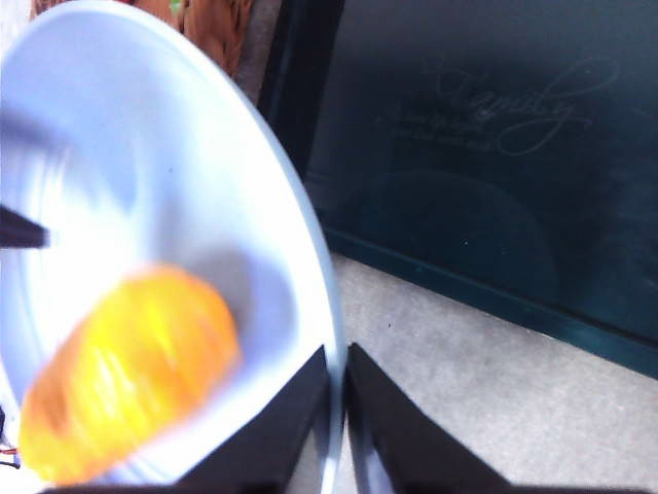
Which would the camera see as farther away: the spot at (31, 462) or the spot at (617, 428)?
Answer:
spot at (617, 428)
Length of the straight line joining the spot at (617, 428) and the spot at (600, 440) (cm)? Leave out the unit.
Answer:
0.8
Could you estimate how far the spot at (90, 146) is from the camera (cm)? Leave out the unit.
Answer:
16.6
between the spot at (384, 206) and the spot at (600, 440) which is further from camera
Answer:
spot at (384, 206)
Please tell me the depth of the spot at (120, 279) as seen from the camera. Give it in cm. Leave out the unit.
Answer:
17.4
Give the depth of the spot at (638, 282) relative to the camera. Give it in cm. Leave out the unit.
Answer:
16.5
